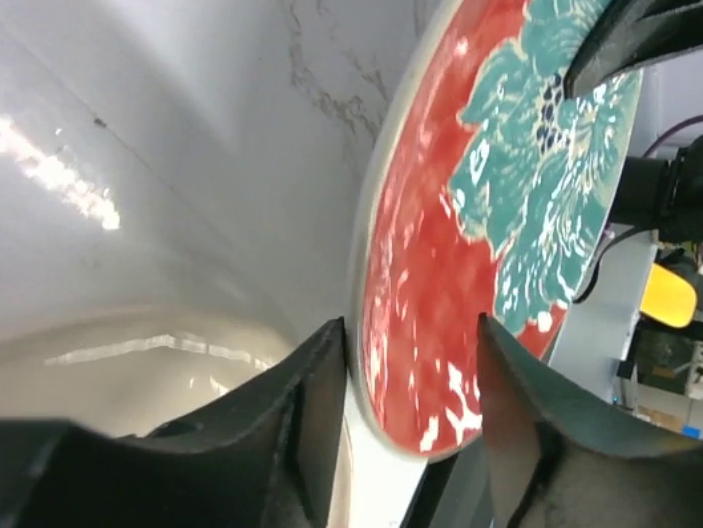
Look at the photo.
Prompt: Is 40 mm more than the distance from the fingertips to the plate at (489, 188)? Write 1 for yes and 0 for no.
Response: 0

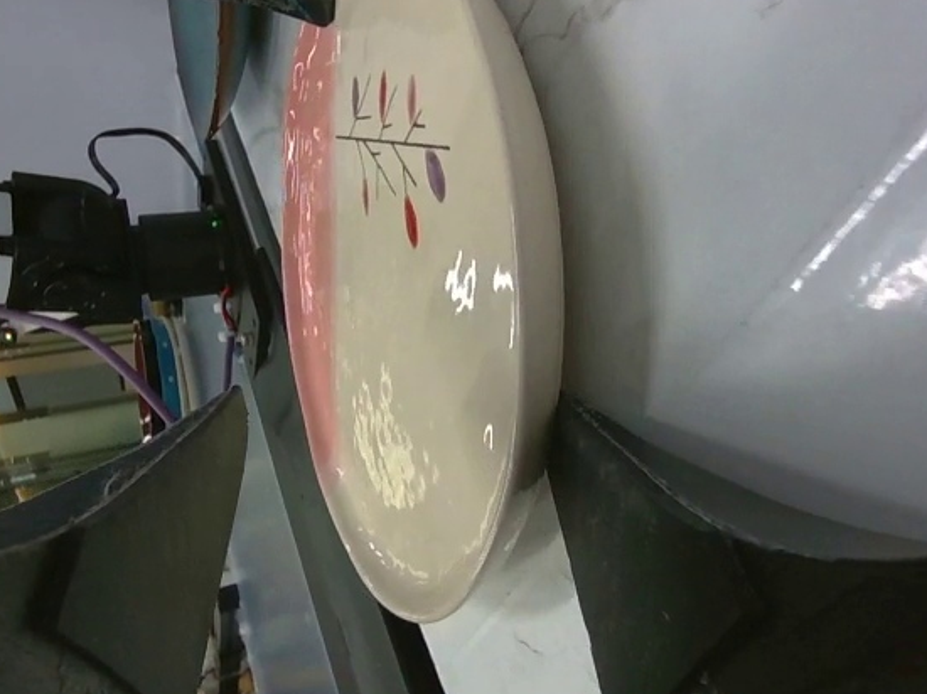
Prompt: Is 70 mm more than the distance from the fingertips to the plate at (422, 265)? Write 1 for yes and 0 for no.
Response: 1

